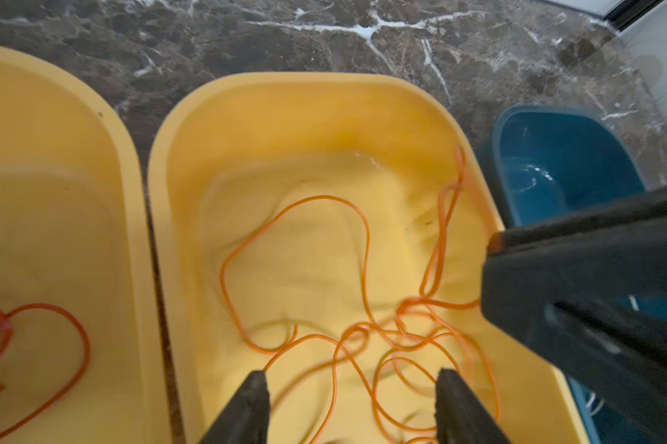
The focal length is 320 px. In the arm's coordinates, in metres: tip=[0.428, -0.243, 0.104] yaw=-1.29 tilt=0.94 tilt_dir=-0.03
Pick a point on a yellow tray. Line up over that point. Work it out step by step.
Yellow tray: pixel (265, 140)
Spot straight below the gripper: (281, 377)
Error right in the picture ≈ -0.026 m
Error up in the picture ≈ 0.114 m
Picture right, in the arm's axes = (cos(yaw), sin(yaw)) = (cos(-1.29), sin(-1.29)) = (0.277, -0.961)
Picture up, in the arm's axes = (-sin(yaw), cos(yaw)) = (0.961, 0.277)
Move = error right × picture right + error up × picture up = -0.026 × (0.277, -0.961) + 0.114 × (0.961, 0.277) = (0.102, 0.057) m
Target = tip + move = (0.428, -0.243) + (0.102, 0.057) = (0.530, -0.186) m
Length of the move = √(0.102² + 0.057²) = 0.117 m
Lined up before moving (within 0.02 m)? 0.117 ≥ 0.02, so no
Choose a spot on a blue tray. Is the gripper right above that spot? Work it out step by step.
Blue tray: pixel (556, 166)
Spot straight below the gripper: (281, 377)
Error right in the picture ≈ 0.237 m
Error up in the picture ≈ 0.160 m
Picture right, in the arm's axes = (cos(yaw), sin(yaw)) = (cos(-1.29), sin(-1.29)) = (0.277, -0.961)
Picture up, in the arm's axes = (-sin(yaw), cos(yaw)) = (0.961, 0.277)
Move = error right × picture right + error up × picture up = 0.237 × (0.277, -0.961) + 0.160 × (0.961, 0.277) = (0.219, -0.183) m
Target = tip + move = (0.428, -0.243) + (0.219, -0.183) = (0.647, -0.426) m
Length of the move = √(0.219² + (-0.183)²) = 0.285 m
Lined up (within 0.02 m)? 0.285 ≥ 0.02, so no
